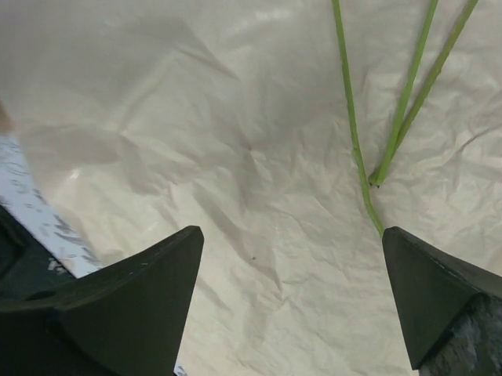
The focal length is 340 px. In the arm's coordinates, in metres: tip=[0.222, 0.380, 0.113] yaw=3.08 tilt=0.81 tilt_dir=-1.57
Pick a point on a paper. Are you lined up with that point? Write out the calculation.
Paper: pixel (174, 97)
Spot straight below the gripper: (303, 206)
Gap right in the image ~ -0.092 m
Gap up in the image ~ 0.080 m
Image right, in the arm's axes = (cos(yaw), sin(yaw)) = (cos(3.08), sin(3.08)) = (-0.998, 0.062)
Image up, in the arm's axes = (-sin(yaw), cos(yaw)) = (-0.062, -0.998)
Move = gap right * image right + gap up * image up = -0.092 * (-0.998, 0.062) + 0.080 * (-0.062, -0.998) = (0.087, -0.086) m
New position = tip + move = (0.222, 0.380) + (0.087, -0.086) = (0.309, 0.294) m
Distance to move = sqrt(0.087**2 + (-0.086)**2) = 0.122 m
Lined up (within 0.02 m)? 0.122 >= 0.02, so no
